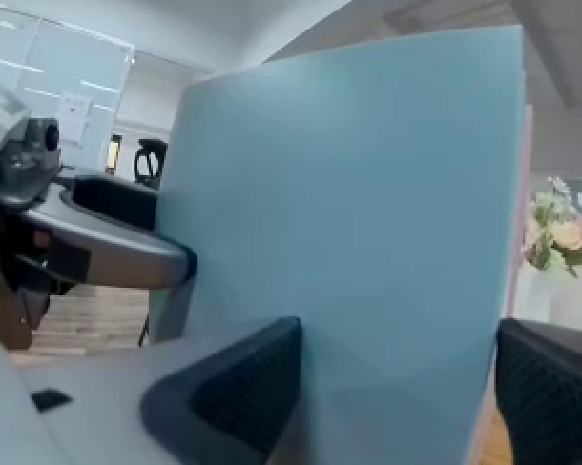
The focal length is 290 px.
nearer to lens (the blue box at (348, 302) / the spot at (571, 208)): The blue box at (348, 302).
the spot at (157, 6) observed depth: 2.686 m.
the spot at (573, 126) minus the spot at (331, 410) depth: 3.232 m.
true distance the blue box at (348, 302) to the spot at (346, 271): 0.011 m.
the spot at (571, 155) distance from viewpoint: 3.461 m.
est. distance the spot at (571, 155) to the spot at (331, 410): 6.201 m.
the spot at (346, 271) camera distance: 0.100 m.
